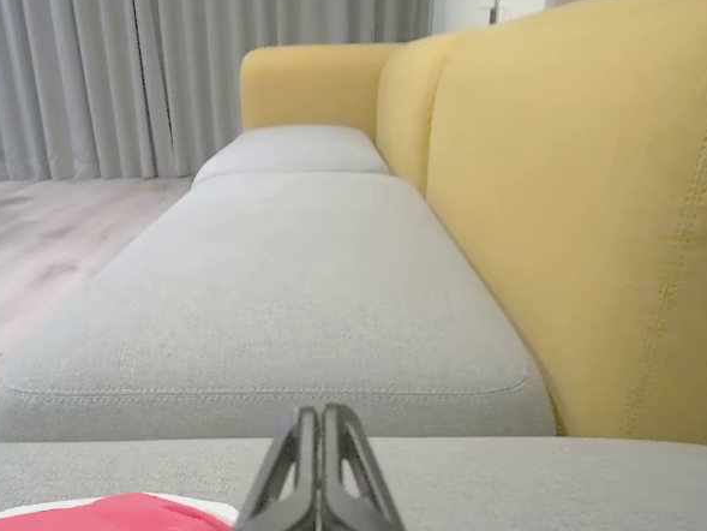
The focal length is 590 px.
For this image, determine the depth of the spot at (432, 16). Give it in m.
3.314

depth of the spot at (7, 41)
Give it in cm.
330.4

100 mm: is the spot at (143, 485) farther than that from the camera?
yes

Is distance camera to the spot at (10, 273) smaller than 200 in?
yes

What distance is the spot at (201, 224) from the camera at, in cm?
95.5

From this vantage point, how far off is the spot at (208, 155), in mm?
3535

